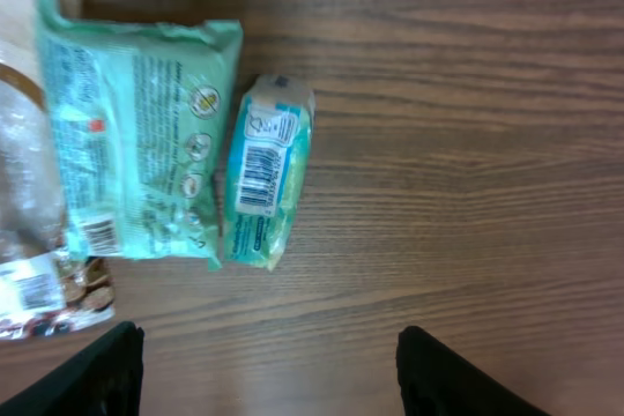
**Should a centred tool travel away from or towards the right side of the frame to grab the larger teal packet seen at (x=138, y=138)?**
away from

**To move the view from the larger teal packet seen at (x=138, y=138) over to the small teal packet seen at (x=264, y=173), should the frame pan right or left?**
right

